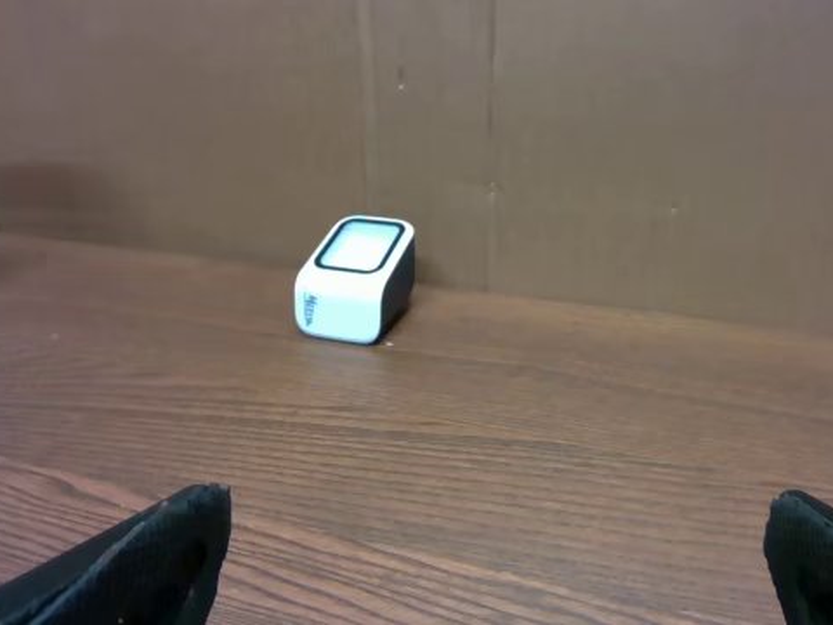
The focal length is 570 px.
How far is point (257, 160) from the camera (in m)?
0.672
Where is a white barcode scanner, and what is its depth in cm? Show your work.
Location: (356, 276)
Edges: (300, 274), (412, 284)
Apparent span = √((412 − 300)² + (284 − 274)²) = 112 px
Actual span ≈ 11.0 cm
Distance = focal length × actual span ÷ apparent span = 570 × 11.0 ÷ 112 = 56.0 cm
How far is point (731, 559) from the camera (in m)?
0.318
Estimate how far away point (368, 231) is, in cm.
56.9
